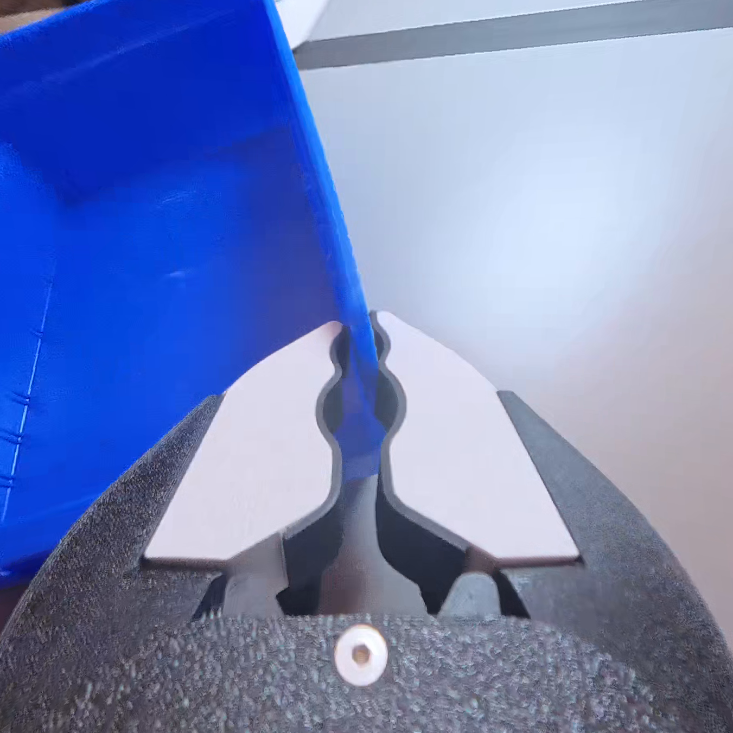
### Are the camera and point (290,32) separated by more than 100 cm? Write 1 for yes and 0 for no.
0

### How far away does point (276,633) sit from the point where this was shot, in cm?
5.3 cm

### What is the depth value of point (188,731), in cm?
4.5 cm

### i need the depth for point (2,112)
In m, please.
0.264 m

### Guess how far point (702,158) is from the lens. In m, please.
0.233 m

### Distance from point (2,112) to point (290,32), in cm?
24.9 cm

